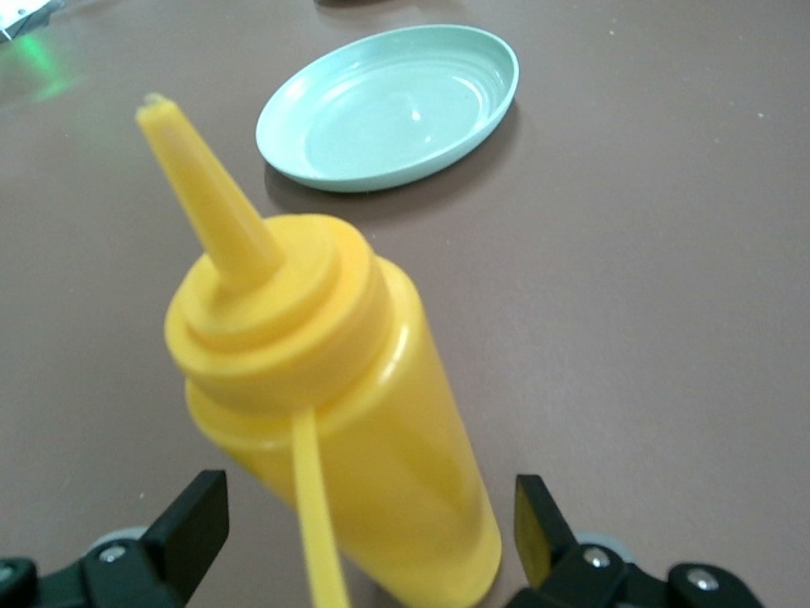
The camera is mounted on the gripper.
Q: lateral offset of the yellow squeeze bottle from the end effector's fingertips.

7 mm to the left.

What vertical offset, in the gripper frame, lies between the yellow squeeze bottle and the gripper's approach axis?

67 mm up.

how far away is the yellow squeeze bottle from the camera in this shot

Roughly 75 mm.

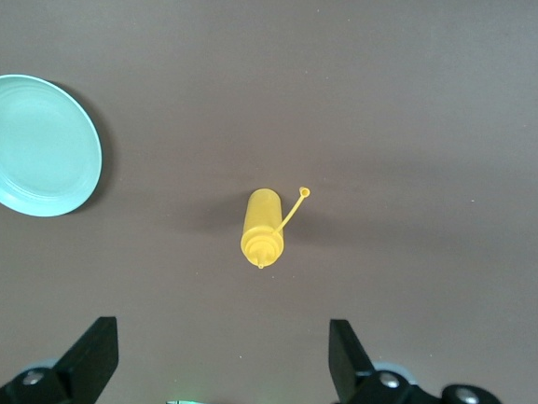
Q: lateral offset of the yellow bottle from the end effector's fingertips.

24 mm to the right.

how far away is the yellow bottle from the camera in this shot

Roughly 377 mm.

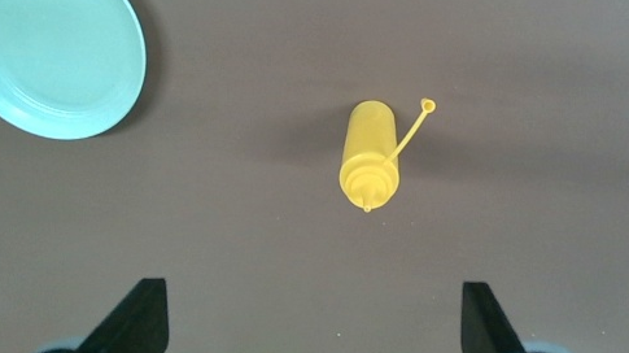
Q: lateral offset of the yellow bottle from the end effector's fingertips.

27 mm to the right.

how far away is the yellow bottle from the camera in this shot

Roughly 385 mm.

